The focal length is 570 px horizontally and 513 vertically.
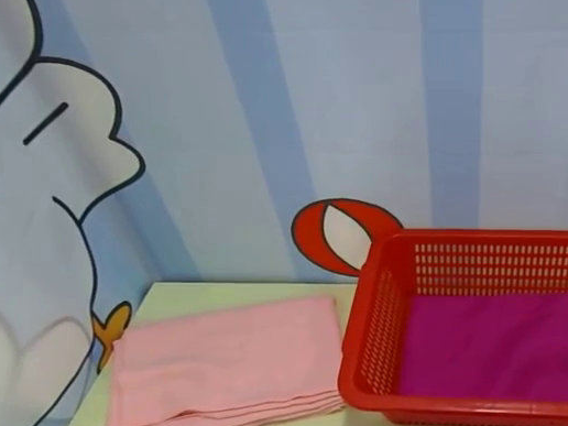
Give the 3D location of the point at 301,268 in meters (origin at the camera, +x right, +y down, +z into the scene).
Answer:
(0.023, 0.081, 0.766)

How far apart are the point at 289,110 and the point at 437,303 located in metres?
0.29

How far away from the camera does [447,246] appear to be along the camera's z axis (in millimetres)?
671

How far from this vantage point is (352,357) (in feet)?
1.71

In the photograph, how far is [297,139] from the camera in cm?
62.8

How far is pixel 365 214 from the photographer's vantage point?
0.67 meters

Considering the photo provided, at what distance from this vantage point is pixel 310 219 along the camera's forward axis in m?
0.70

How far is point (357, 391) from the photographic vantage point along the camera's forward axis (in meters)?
0.49

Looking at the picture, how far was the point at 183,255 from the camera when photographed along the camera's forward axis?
0.79m

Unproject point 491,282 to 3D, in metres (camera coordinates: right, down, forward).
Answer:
(0.247, 0.091, 0.652)

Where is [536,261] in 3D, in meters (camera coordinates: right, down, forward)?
(0.303, 0.063, 0.647)

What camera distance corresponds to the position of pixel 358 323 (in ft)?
1.81

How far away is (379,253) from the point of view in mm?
635
